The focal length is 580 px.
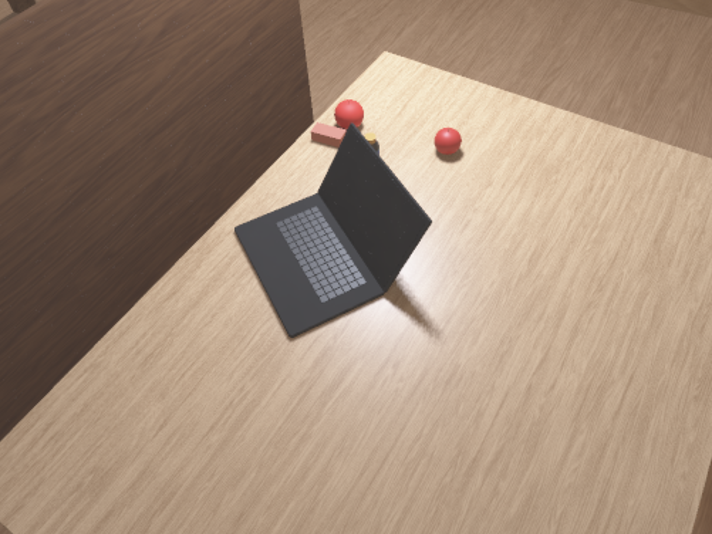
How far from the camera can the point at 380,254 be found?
1.298 m

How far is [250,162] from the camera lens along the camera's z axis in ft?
6.776

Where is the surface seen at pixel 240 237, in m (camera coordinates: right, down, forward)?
(-0.280, -0.071, 1.401)

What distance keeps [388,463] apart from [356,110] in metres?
0.931

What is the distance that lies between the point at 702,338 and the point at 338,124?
3.335 ft

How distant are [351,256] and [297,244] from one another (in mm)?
135

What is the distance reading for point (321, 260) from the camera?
1352 mm

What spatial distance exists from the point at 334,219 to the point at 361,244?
12.0cm

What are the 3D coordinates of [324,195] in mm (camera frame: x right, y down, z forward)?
(-79, -181, 1452)

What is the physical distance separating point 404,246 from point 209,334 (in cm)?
46.4

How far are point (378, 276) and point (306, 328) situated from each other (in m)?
0.202

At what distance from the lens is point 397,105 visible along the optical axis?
168.1 centimetres

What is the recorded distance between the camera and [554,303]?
1279 millimetres

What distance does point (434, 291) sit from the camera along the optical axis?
4.287ft

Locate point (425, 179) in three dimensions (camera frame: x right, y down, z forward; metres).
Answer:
(0.182, -0.229, 1.506)

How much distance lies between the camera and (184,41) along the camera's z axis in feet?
5.060

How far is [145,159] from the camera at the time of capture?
1613 millimetres

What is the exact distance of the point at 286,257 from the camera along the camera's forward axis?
1.362m
